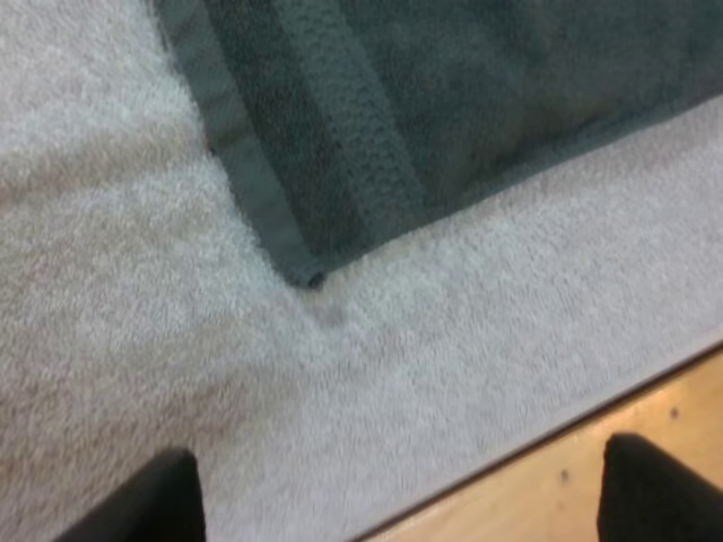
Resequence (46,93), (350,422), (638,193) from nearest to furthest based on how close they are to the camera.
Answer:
1. (46,93)
2. (350,422)
3. (638,193)

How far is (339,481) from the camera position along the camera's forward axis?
294 millimetres

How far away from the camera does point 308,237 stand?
0.937 ft

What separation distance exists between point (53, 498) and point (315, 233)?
5.59 inches

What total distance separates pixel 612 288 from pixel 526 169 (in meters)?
0.073

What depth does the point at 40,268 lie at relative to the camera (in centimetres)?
25.8

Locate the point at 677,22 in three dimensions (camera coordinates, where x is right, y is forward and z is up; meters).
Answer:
(0.148, 0.341, 0.129)

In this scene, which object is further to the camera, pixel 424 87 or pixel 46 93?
pixel 424 87

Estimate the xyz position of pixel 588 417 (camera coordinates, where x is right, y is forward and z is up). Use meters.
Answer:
(0.101, 0.330, -0.064)

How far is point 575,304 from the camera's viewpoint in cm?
32.9

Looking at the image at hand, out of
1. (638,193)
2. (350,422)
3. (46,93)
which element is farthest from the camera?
(638,193)

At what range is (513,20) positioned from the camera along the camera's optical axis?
316 millimetres

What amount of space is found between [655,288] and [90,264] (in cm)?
26.0

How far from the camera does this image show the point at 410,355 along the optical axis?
0.304 meters

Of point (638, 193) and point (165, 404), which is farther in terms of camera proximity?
point (638, 193)

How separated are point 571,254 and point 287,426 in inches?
6.08

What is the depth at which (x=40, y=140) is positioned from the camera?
0.258 m

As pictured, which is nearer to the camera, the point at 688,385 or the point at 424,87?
the point at 424,87

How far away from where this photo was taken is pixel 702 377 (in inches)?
13.77

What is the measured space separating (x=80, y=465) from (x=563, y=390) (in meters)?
0.212

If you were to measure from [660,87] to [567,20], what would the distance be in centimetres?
5.9

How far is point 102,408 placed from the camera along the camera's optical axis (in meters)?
0.265

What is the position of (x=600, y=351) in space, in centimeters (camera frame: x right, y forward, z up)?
(10.8, 33.4, -3.3)
